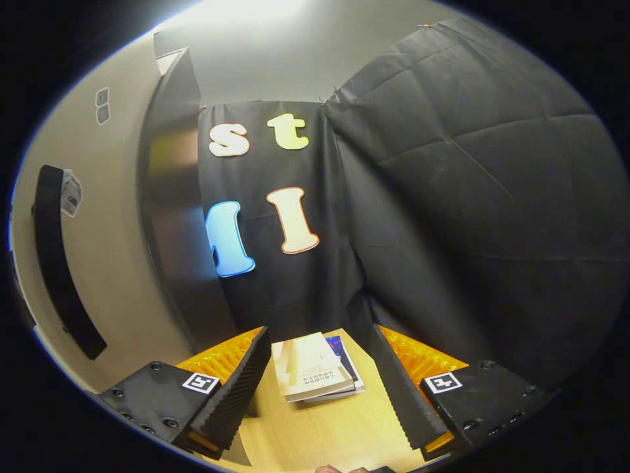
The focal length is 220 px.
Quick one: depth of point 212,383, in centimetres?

The camera is 6.0 cm from point 212,383.

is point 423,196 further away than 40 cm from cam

Yes

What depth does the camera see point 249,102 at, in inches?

35.9 in or so.

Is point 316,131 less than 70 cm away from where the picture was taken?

No

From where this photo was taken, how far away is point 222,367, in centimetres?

It's about 8.3 cm away.

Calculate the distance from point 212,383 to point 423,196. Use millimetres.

Somewhere around 699 mm.

